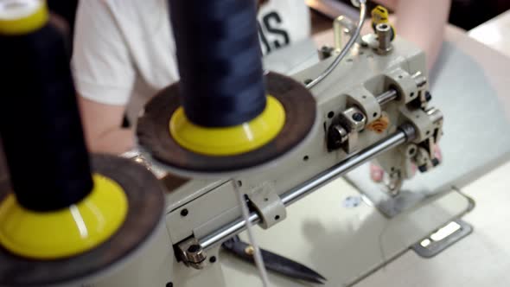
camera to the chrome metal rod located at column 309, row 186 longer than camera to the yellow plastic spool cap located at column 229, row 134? Yes.
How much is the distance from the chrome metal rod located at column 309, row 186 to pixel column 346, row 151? The distance is about 4.3 cm.
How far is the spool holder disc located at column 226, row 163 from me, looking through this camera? About 57.7 cm.
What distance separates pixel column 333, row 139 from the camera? Looks like 82.4 cm.
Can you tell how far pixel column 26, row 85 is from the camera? About 52.1 cm.
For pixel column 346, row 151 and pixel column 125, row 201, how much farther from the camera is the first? Roughly 26.1 cm.
